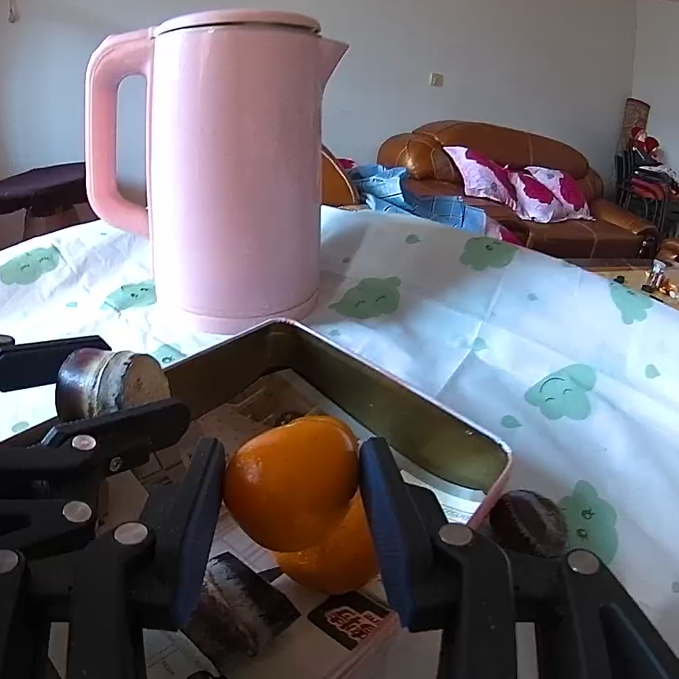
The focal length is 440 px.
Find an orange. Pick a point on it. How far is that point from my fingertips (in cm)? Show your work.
Where the fingertips would meet: at (292, 457), depth ≈ 12.9 cm
Orange: at (289, 481), depth ≈ 10.8 cm
Forward = object depth - fingertip depth = 10.8 - 12.9 = -2.1 cm
Right of the fingertips ≈ -0.1 cm
Down from the fingertips ≈ 0.1 cm
Total distance = √(forward² + right² + down²) = √((-2.1)² + (-0.1)² + 0.1²) = 2.1 cm
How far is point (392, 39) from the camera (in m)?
2.188
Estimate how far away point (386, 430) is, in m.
0.223
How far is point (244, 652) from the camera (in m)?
0.113
